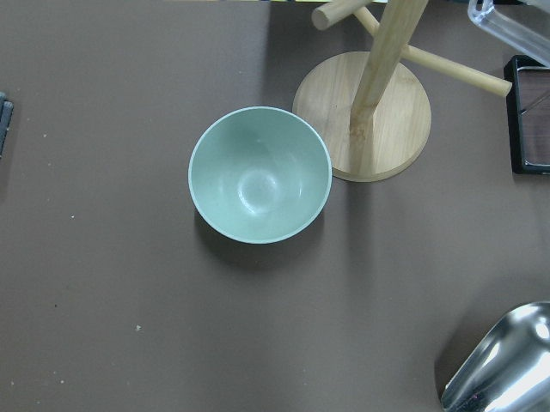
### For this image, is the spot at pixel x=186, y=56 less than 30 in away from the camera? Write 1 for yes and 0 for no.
1

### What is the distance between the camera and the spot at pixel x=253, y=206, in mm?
412 mm.

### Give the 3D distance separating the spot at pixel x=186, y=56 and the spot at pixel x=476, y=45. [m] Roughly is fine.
0.34 m.

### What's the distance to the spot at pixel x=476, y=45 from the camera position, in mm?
457 mm.

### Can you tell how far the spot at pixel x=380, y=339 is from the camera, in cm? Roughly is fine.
39 cm.

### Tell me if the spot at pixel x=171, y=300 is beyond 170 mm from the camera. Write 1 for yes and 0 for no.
1

